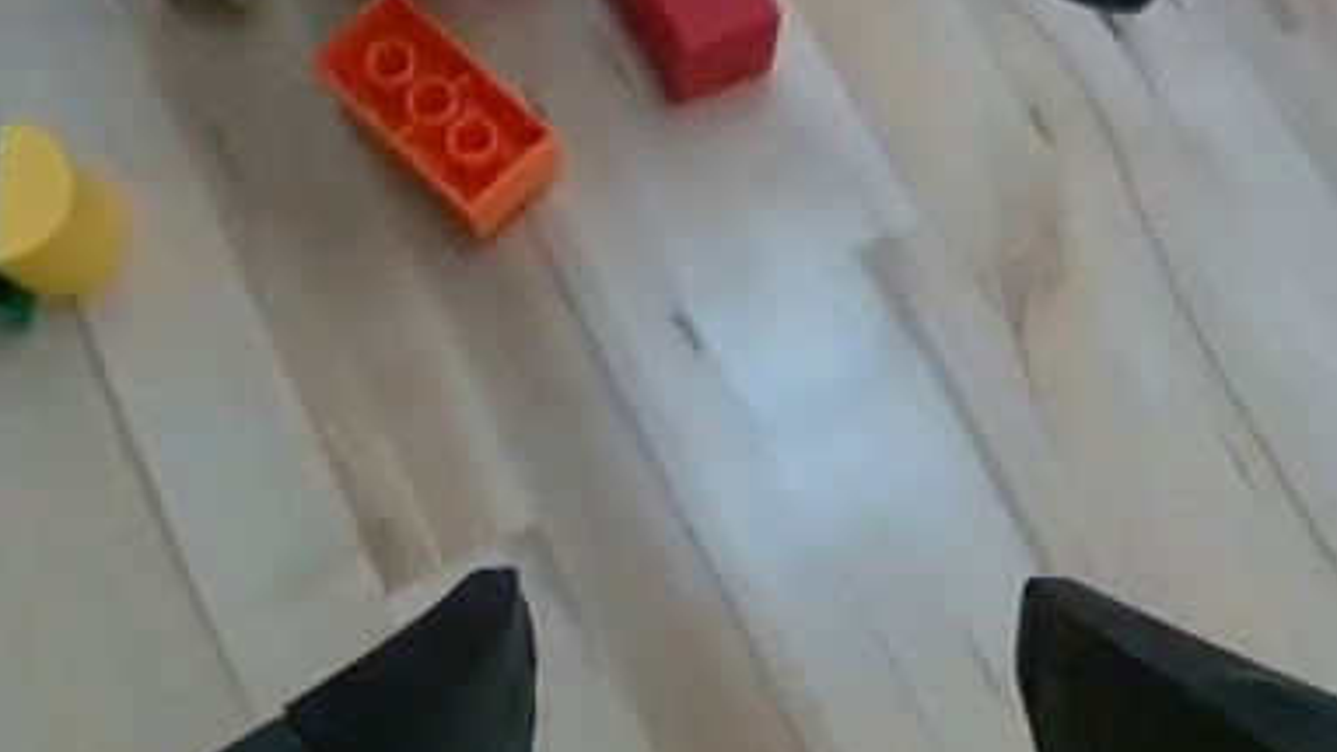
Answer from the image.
A curtain drawn sideways across the camera's view hides the yellow block at (x=54, y=208) sooner than the orange square block at (x=404, y=75). Was it drawn from the right or left?
Answer:
Left.
In a frame centered on the yellow block at (x=54, y=208) with image x pointing right, is the x coordinate of the orange square block at (x=404, y=75) negative or positive?
Answer:
Positive.
